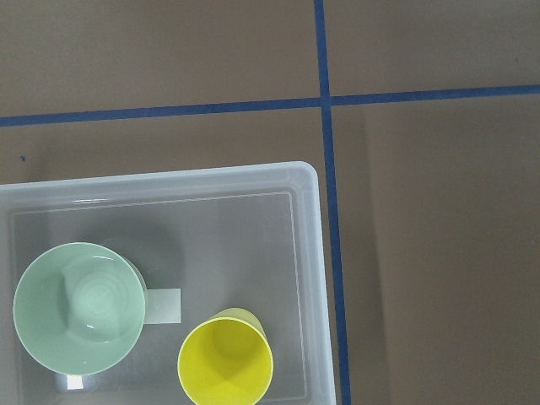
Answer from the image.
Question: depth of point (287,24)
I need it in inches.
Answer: around 16.3in

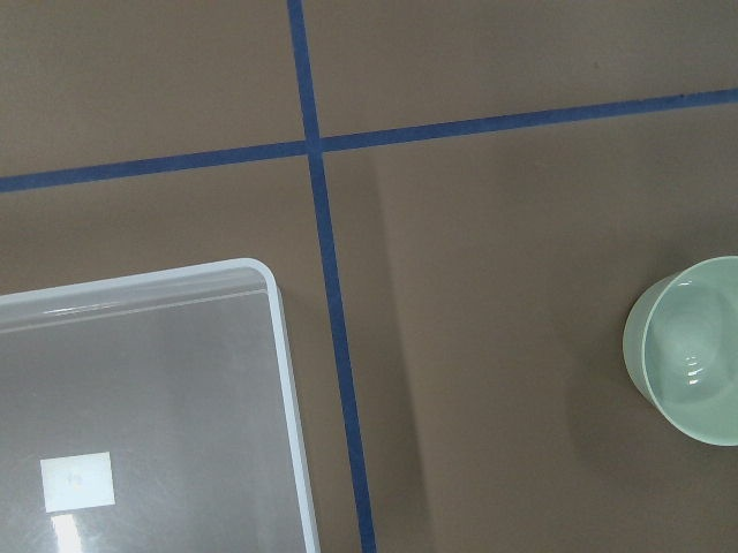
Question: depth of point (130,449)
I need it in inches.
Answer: around 13.9in

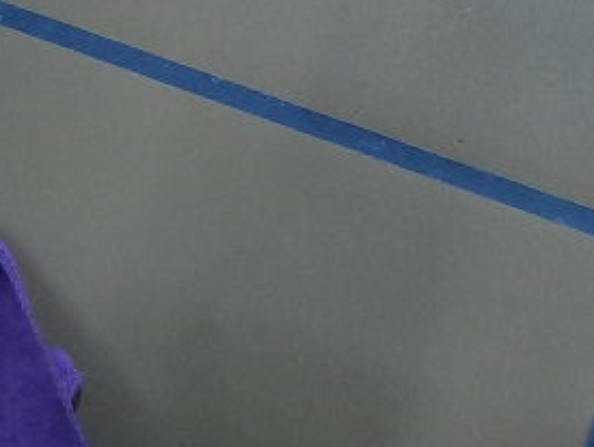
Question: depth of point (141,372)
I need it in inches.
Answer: around 16.0in

